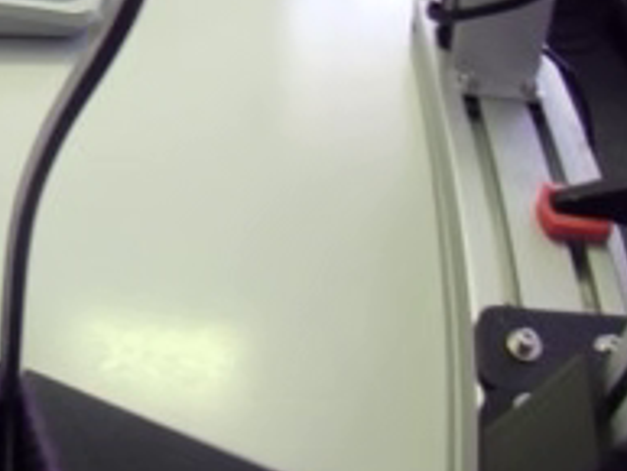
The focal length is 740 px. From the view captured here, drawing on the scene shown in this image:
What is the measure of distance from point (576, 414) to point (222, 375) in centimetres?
16.0

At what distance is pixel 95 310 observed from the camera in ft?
1.093

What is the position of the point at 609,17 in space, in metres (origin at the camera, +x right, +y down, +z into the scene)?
(0.994, -0.629, 2.153)

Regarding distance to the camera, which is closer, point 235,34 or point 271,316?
point 271,316

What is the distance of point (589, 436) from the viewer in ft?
0.675

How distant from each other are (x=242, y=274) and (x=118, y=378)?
82 mm

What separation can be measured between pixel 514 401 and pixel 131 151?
263 mm

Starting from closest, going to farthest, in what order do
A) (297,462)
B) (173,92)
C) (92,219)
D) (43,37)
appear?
(297,462) → (92,219) → (173,92) → (43,37)

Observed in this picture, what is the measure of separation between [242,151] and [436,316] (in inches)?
5.99

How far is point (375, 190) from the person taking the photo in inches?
16.22

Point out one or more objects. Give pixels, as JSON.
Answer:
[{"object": "dark cable", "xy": [501, 8]}]

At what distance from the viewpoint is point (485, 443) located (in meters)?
0.257

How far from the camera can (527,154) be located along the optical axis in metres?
0.383

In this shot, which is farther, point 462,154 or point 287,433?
point 462,154

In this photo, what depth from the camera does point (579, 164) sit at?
38.6 centimetres

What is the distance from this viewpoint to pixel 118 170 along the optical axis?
1.331 feet

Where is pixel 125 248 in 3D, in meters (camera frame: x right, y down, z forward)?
(-0.095, 0.007, 0.363)

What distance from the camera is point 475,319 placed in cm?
30.3
